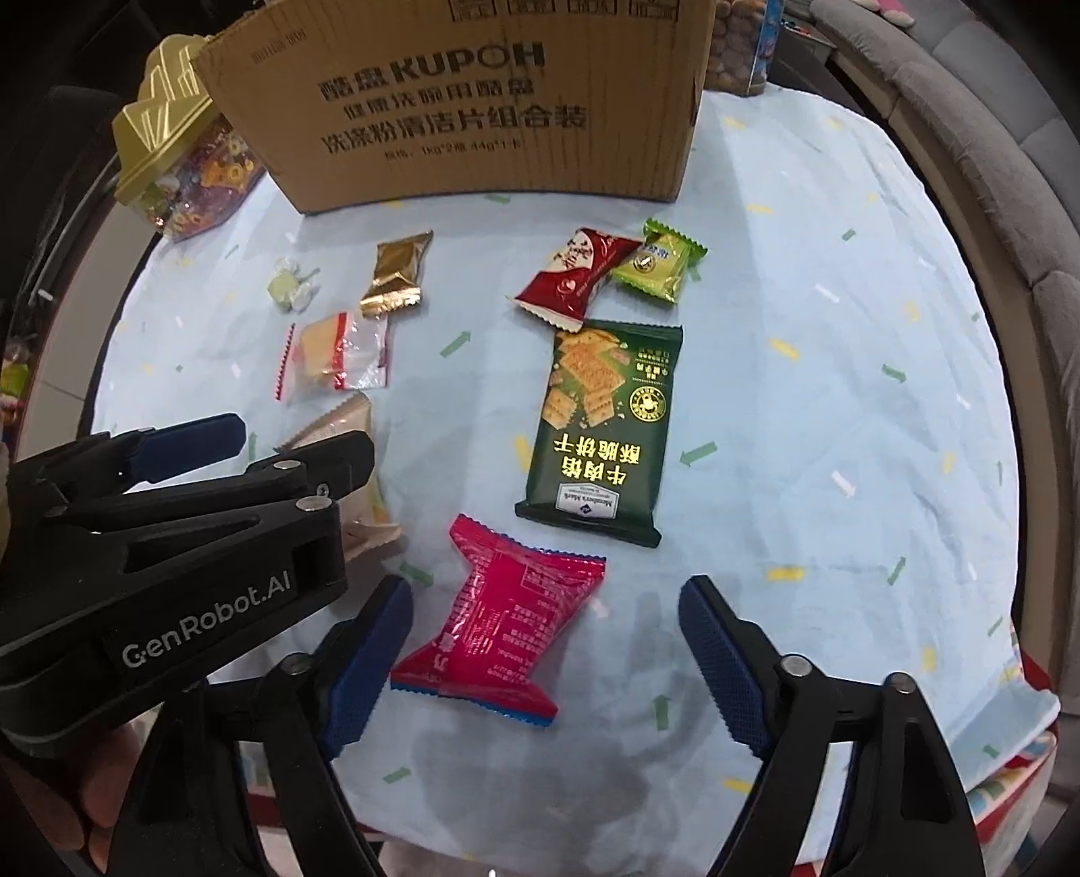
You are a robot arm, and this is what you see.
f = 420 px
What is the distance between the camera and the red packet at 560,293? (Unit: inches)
6.1
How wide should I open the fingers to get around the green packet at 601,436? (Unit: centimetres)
4.6
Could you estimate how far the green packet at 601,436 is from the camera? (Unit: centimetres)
14.8
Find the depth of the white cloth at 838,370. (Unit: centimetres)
15.3
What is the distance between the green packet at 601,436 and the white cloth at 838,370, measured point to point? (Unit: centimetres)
11.9
